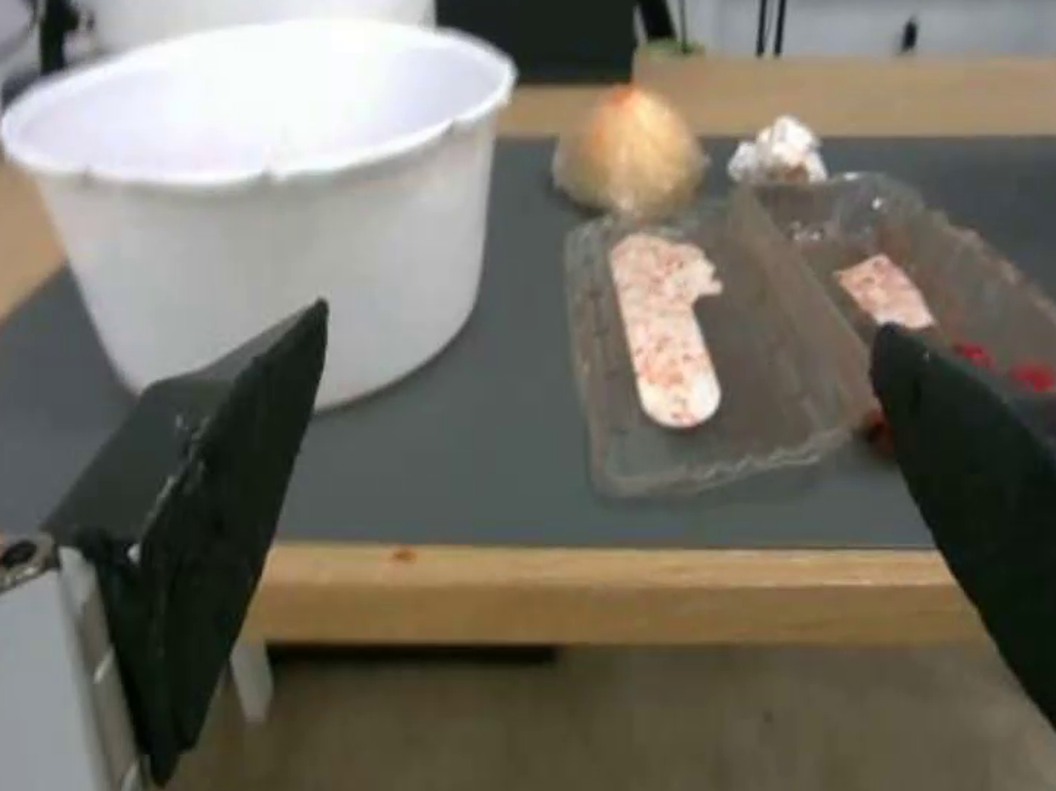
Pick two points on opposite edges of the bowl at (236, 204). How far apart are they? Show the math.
Physical size ≈ 18.2 cm
Edge pixels: (35, 187), (486, 226)
Size in the image = √((486 - 35)² + (226 - 187)²) = 453 px
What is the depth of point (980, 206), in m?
0.474
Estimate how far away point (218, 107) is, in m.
0.407
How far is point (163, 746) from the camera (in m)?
0.077
